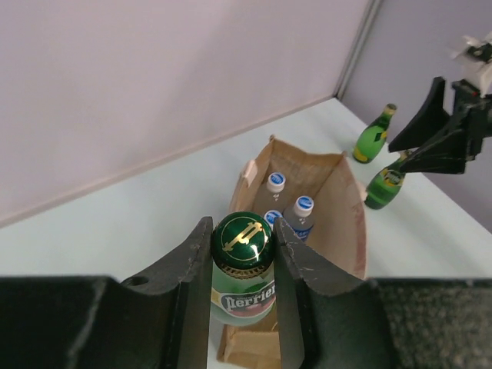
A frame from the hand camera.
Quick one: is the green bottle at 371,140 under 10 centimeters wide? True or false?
True

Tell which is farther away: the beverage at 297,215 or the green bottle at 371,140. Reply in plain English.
The green bottle sits farther back.

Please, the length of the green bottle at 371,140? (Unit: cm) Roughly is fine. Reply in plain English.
18 centimeters or so.

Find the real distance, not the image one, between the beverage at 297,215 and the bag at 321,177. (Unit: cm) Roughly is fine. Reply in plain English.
roughly 10 centimeters

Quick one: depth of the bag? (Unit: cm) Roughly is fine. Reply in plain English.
The bag sits about 58 centimeters away.

